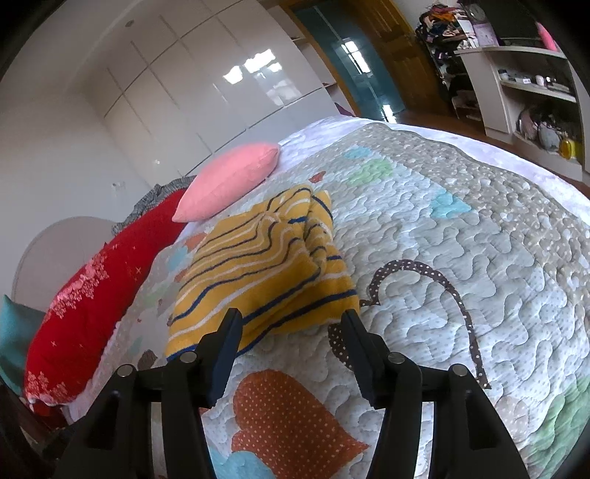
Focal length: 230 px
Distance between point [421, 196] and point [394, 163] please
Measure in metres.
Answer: 0.116 m.
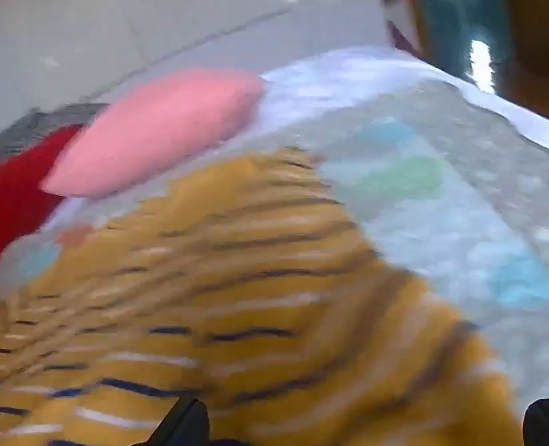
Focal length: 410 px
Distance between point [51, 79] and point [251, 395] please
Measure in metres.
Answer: 2.386 m.
